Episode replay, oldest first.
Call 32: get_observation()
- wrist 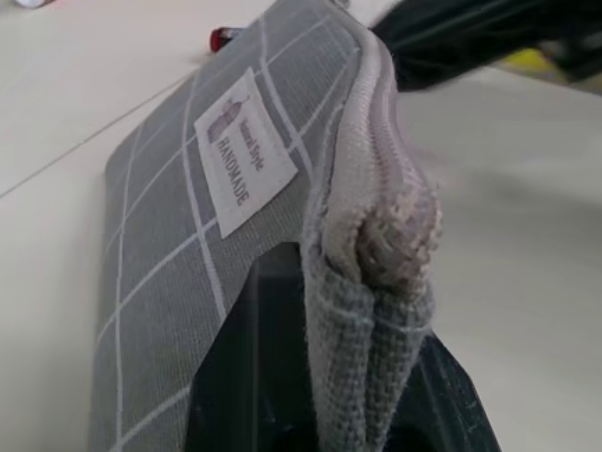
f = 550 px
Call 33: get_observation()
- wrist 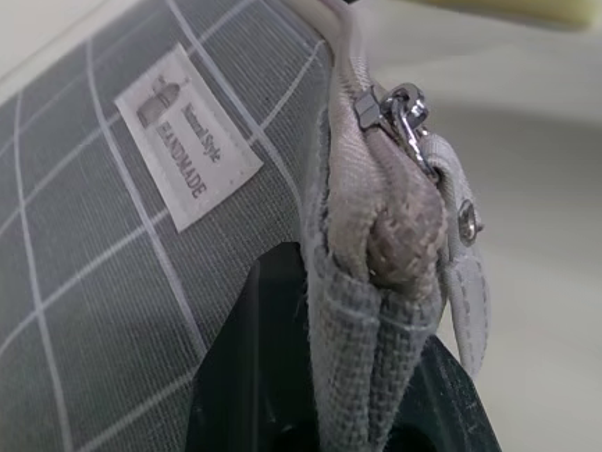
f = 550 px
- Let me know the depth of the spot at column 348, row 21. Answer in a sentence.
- The camera is 11.3 centimeters from the spot at column 348, row 21.
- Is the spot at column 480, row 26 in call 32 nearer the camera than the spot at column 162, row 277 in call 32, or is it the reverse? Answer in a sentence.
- That's the spot at column 162, row 277 in call 32.
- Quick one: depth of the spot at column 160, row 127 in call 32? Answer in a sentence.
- That's 21.6 centimeters.
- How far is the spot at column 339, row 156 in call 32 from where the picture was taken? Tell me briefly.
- About 7.7 centimeters from the camera.
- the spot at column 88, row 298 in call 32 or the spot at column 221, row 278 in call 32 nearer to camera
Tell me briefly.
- the spot at column 221, row 278 in call 32
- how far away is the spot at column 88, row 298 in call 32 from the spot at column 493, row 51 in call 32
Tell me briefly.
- Around 17.3 centimeters.
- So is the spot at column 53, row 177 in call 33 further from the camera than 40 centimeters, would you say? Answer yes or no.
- No.
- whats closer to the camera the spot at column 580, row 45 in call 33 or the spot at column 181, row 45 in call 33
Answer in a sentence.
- The spot at column 181, row 45 in call 33 is closer to the camera.
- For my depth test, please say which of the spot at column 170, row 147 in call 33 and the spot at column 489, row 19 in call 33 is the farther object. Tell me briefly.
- Probably the spot at column 489, row 19 in call 33.
